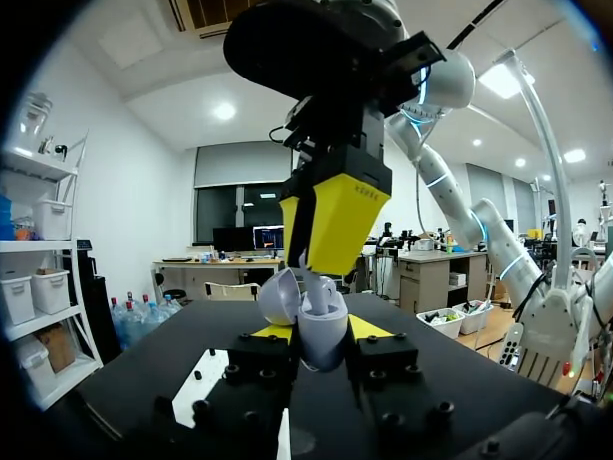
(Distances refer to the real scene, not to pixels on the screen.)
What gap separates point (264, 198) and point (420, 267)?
231.7 centimetres

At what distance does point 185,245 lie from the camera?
2.806 meters

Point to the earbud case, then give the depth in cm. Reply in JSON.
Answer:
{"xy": [322, 328], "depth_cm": 8.0}

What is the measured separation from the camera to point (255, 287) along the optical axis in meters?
1.487

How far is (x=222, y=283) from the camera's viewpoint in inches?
108.36

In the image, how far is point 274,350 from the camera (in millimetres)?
69

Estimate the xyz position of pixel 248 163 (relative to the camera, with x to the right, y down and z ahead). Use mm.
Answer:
(-893, -1014, 3025)

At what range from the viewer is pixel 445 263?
162.6cm

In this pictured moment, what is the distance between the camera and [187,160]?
2.916 meters

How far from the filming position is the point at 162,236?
2.411 m

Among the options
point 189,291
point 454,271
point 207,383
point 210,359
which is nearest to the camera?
point 207,383

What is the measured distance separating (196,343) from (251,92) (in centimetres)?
220.1

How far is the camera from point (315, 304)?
9.0cm

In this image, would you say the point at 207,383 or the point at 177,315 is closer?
the point at 207,383

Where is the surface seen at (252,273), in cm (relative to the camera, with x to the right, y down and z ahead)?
(-65.8, 52.1, 245.7)

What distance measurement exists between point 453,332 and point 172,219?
3634 millimetres

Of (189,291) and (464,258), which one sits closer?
(464,258)

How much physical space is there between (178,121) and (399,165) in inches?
127.31
